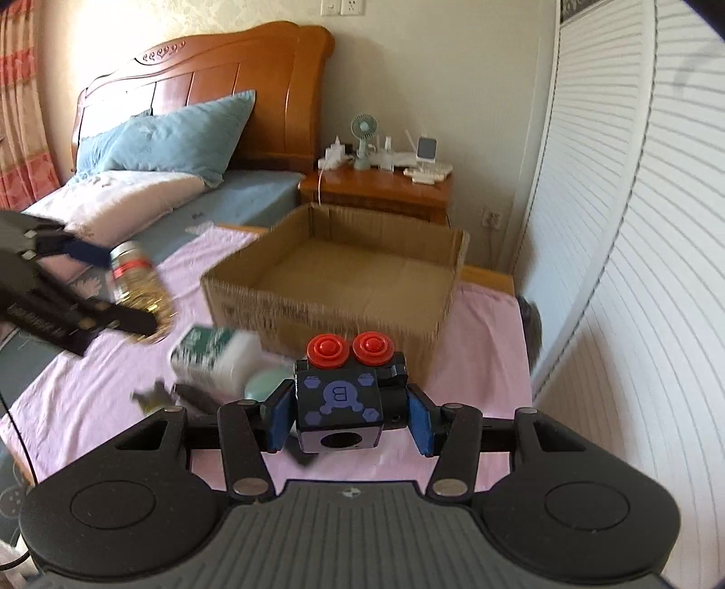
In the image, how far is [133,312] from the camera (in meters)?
0.17

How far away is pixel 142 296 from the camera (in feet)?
0.60

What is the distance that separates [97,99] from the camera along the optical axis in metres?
1.26

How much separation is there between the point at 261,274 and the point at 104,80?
1965mm

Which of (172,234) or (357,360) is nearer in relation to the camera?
(357,360)

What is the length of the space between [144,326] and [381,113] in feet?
4.12

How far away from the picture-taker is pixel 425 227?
45.9 centimetres

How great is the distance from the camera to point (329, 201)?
1.02 metres

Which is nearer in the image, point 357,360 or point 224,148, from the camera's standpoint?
point 357,360

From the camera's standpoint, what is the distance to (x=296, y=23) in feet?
3.18

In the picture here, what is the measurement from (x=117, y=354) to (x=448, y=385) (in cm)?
38.7

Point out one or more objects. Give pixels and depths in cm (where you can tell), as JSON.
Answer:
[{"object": "open cardboard box", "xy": [326, 299]}, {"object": "black cube toy", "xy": [340, 399], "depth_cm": 12.2}, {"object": "pink sheet", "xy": [91, 399], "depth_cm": 28.4}, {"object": "green-and-white carton", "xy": [213, 358], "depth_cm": 29.2}]

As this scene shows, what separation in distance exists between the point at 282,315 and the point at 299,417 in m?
0.20

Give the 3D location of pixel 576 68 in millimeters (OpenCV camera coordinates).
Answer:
(638, -686, 604)

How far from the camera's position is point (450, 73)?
38.62 inches

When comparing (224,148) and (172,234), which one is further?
(224,148)

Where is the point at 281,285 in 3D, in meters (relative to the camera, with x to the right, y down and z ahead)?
(-0.091, -0.033, 0.432)

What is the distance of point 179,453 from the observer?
0.07 m
